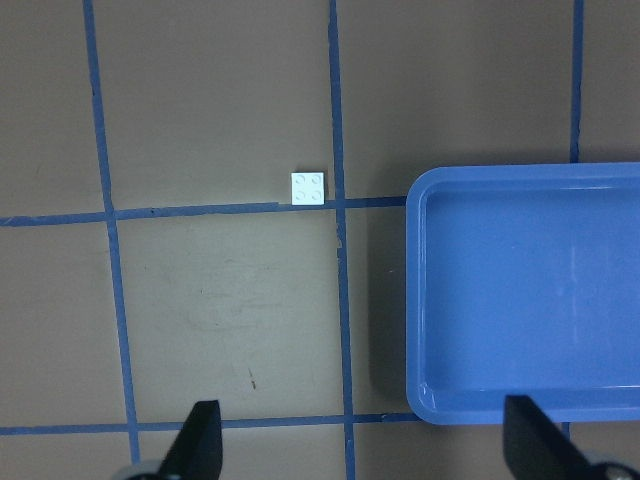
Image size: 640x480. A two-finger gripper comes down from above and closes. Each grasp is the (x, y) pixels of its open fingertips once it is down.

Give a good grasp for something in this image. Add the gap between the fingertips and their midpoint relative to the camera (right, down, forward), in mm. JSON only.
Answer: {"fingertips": [[282, 188], [333, 188]], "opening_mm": 52, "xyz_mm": [-15, -54, 474]}

